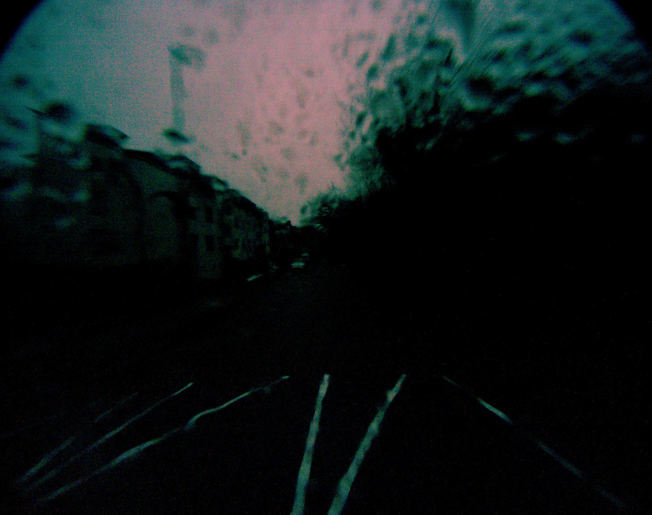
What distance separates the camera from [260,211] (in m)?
41.5

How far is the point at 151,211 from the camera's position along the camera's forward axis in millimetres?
17194

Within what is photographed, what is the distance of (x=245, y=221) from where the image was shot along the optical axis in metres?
32.4

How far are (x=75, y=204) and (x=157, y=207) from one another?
15.1 feet

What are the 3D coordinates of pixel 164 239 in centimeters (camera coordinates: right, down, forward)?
(-1232, -153, 1737)

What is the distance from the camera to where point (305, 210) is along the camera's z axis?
74493 mm

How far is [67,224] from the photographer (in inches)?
614

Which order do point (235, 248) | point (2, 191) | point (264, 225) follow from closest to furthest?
point (2, 191), point (235, 248), point (264, 225)

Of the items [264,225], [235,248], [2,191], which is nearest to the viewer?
[2,191]

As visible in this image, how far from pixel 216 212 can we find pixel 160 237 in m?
6.56

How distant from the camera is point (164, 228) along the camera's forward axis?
682 inches

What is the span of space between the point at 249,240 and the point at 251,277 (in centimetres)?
1844

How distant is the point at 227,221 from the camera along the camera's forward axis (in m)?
26.1

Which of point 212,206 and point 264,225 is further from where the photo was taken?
point 264,225

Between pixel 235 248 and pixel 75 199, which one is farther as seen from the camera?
pixel 235 248

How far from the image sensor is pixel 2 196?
15316 mm

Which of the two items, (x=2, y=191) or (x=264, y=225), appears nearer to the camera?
(x=2, y=191)

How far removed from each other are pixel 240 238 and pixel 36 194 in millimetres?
17034

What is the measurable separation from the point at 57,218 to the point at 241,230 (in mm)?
16391

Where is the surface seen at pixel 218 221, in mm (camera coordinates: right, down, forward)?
(-11150, -3991, 23507)

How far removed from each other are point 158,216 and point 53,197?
19.9 ft

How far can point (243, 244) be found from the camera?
3123 centimetres

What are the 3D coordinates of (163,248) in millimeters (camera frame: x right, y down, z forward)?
(-12470, -872, 17411)
